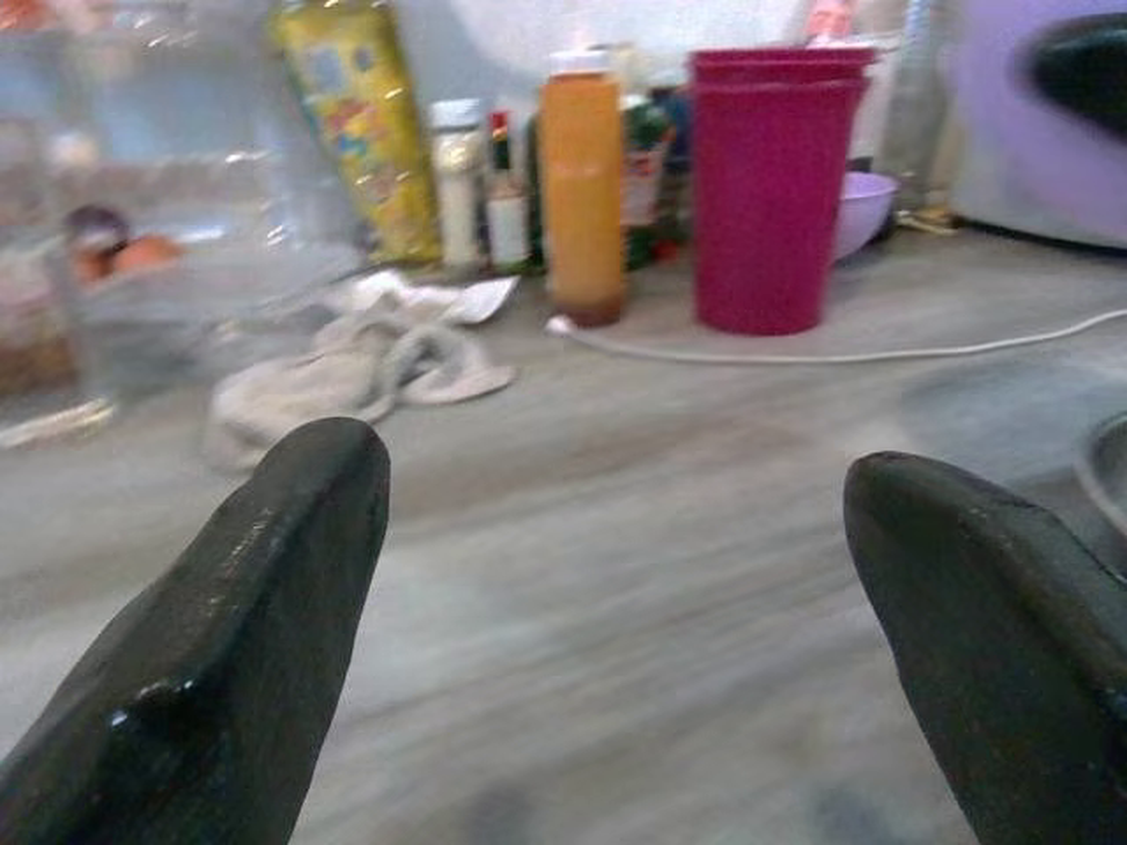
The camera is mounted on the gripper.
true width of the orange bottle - 51 mm
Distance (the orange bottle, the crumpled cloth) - 181 mm
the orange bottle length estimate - 161 mm
